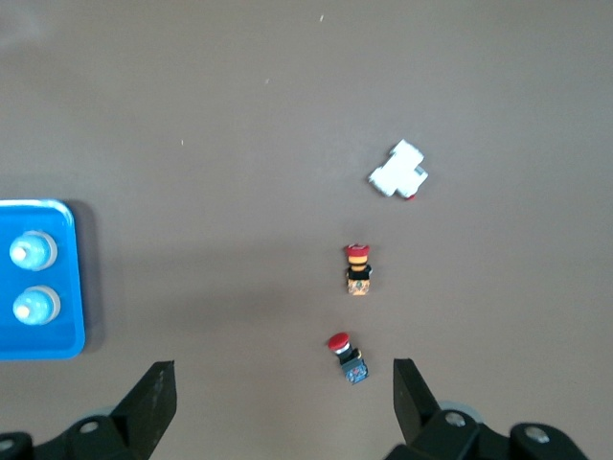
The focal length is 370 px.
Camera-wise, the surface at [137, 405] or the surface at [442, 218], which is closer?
surface at [137, 405]

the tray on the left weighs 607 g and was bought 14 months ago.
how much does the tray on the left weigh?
the tray weighs 607 g.

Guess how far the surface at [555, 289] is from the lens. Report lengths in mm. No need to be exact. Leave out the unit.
606

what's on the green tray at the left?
the tray is blue, with two bottle-like things

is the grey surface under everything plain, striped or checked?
plain

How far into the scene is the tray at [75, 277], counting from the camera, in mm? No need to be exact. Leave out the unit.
594

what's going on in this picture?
a gripper's dark jaws are above a grey surface with two small toy figures, a white toy-like object and a tray holding two bottle-like things.

